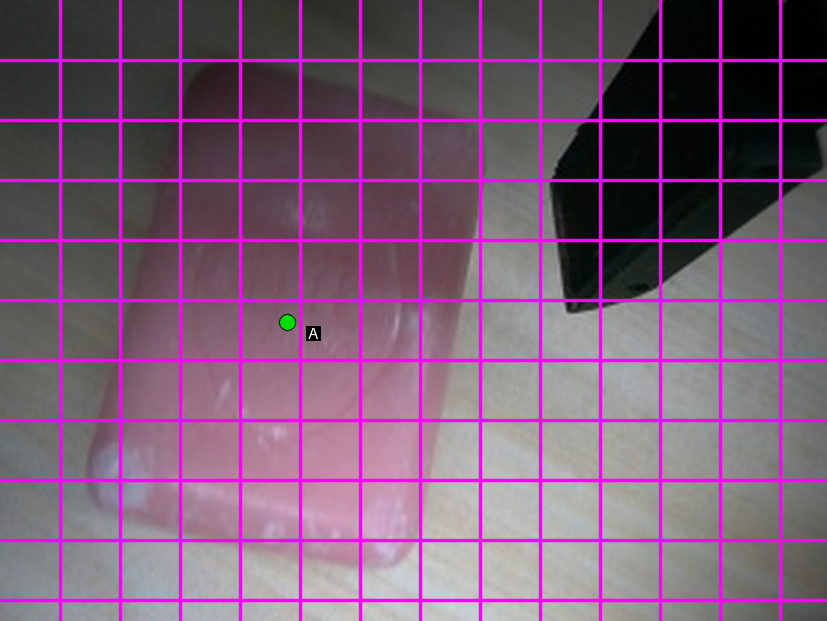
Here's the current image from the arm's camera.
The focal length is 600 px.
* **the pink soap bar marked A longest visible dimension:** 75 mm.
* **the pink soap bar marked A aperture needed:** 51 mm.
